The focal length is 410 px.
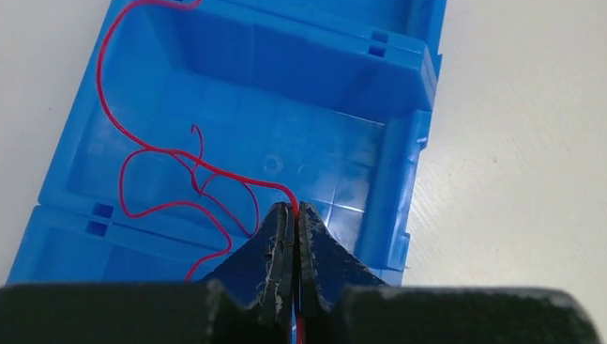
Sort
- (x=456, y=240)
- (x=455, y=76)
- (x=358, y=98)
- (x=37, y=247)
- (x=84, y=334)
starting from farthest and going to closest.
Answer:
(x=455, y=76), (x=456, y=240), (x=358, y=98), (x=37, y=247), (x=84, y=334)

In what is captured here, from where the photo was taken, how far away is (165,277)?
33.0cm

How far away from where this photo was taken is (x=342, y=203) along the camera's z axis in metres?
0.356

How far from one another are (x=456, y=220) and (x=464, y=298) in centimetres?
35.8

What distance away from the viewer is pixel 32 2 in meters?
0.353

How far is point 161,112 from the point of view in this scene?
1.136ft

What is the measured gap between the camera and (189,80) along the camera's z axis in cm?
35.4

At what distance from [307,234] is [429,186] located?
285 millimetres

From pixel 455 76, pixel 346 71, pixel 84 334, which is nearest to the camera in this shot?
pixel 84 334

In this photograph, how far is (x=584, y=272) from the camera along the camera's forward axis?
1.223 feet

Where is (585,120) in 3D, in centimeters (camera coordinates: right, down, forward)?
(28.0, -5.1, 39.9)

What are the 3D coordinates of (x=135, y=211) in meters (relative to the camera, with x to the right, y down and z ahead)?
(-0.137, 0.032, 0.332)

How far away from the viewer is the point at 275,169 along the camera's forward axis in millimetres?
352

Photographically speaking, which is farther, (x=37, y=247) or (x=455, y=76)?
(x=455, y=76)

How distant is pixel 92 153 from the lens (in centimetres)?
25.2

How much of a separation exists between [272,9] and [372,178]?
0.171 m

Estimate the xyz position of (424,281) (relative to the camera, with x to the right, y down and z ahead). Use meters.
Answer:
(0.105, 0.095, 0.355)

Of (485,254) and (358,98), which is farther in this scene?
(485,254)

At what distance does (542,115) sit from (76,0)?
45.0 cm

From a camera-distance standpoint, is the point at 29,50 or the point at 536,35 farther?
the point at 536,35

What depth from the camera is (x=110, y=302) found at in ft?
0.108

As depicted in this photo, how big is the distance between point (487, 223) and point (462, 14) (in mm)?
207

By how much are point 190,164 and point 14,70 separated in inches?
6.75
